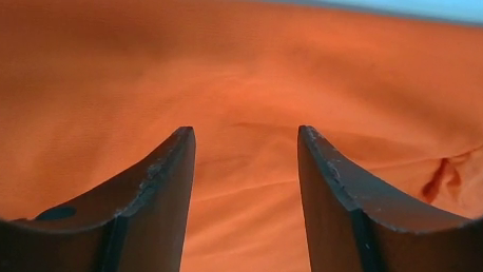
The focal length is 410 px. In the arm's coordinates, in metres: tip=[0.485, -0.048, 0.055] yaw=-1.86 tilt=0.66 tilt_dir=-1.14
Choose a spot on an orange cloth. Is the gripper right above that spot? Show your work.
Orange cloth: pixel (45, 86)
Spot straight below the gripper: (195, 87)
Error right in the picture ≈ -0.058 m
Error up in the picture ≈ 0.015 m
Picture right, in the arm's axes = (cos(yaw), sin(yaw)) = (cos(-1.86), sin(-1.86)) = (-0.285, -0.958)
Picture up, in the arm's axes = (-sin(yaw), cos(yaw)) = (0.958, -0.285)
Move = error right * picture right + error up * picture up = -0.058 * (-0.285, -0.958) + 0.015 * (0.958, -0.285) = (0.031, 0.051) m
Goal = tip + move = (0.485, -0.048) + (0.031, 0.051) = (0.516, 0.003) m
Distance to move = sqrt(0.031^2 + 0.051^2) = 0.060 m
Lined up (within 0.02 m)? 0.060 >= 0.02, so no
